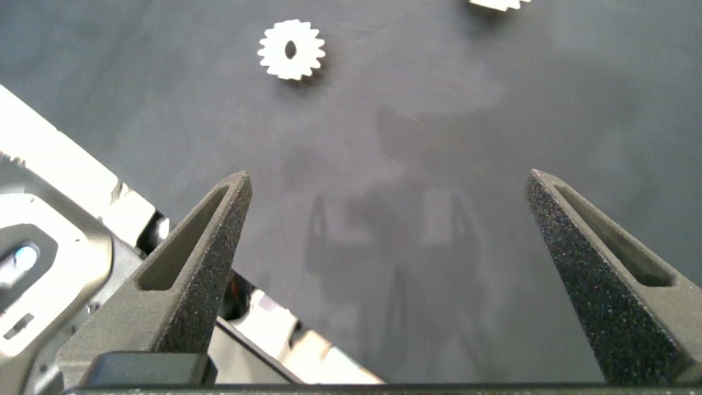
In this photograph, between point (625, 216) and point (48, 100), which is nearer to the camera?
point (625, 216)

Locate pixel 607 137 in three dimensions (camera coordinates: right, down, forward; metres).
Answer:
(0.181, -0.043, 0.254)

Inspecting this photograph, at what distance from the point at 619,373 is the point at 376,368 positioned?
0.230 meters

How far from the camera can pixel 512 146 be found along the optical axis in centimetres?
26.2

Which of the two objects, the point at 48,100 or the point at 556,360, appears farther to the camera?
the point at 48,100

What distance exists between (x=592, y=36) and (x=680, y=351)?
10.22 inches

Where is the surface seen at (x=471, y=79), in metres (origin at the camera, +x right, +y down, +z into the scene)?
(0.085, -0.088, 0.263)

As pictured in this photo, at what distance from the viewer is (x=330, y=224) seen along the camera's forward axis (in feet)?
0.924

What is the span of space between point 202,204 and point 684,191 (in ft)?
1.031

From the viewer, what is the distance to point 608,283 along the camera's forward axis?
0.083 meters

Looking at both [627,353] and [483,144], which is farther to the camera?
[483,144]

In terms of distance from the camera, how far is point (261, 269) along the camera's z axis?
11.42 inches

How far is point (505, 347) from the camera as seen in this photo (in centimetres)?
27.1

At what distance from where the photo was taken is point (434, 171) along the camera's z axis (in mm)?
270

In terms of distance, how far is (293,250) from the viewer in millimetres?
286

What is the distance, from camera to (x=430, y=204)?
0.892 feet

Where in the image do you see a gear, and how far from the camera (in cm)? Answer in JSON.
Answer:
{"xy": [292, 49], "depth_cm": 25.9}

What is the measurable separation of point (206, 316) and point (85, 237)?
33.1 cm
